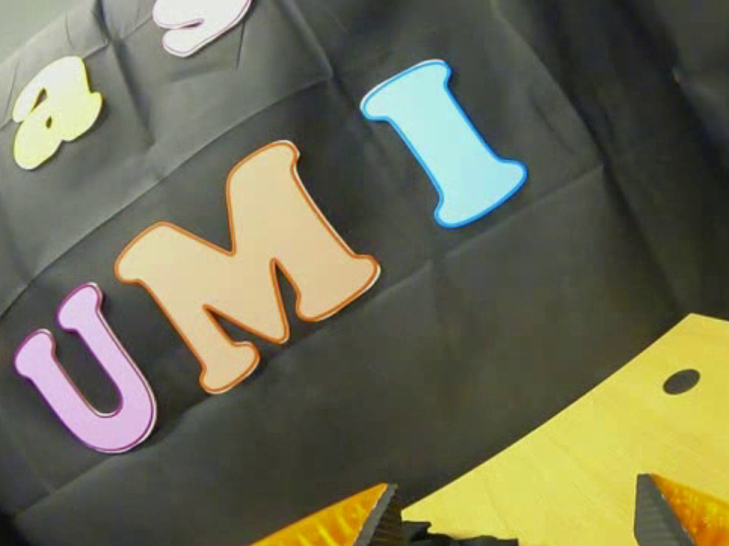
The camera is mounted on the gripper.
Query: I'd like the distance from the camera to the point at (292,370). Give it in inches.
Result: 30.5 in.
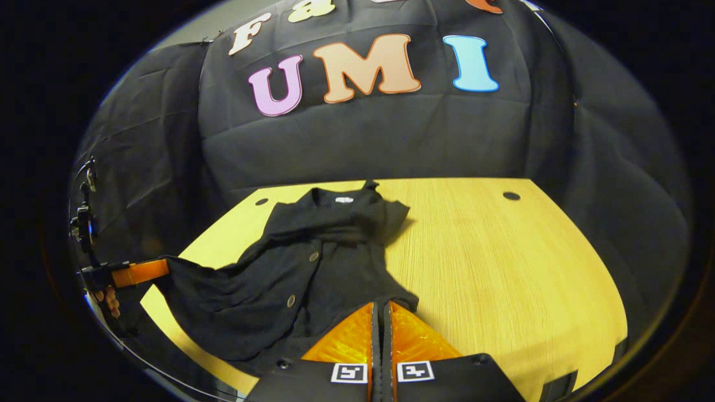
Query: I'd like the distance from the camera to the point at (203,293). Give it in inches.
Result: 9.7 in.
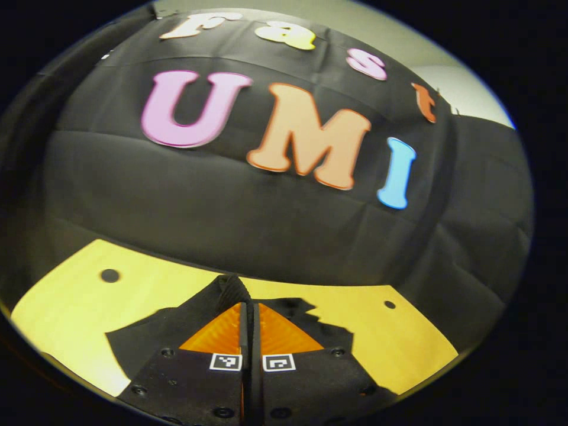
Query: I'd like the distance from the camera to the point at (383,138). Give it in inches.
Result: 21.8 in.
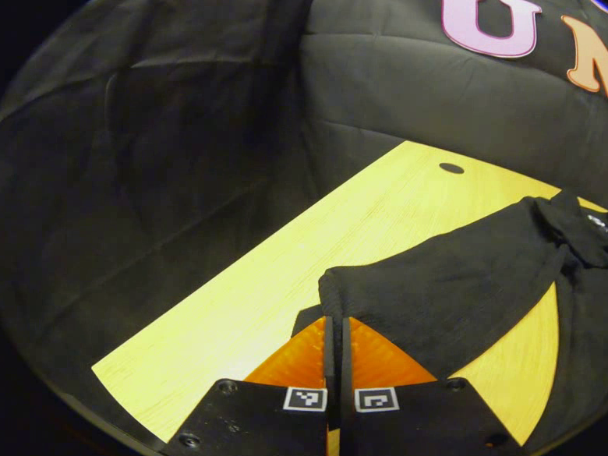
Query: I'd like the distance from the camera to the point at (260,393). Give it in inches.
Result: 2.6 in.
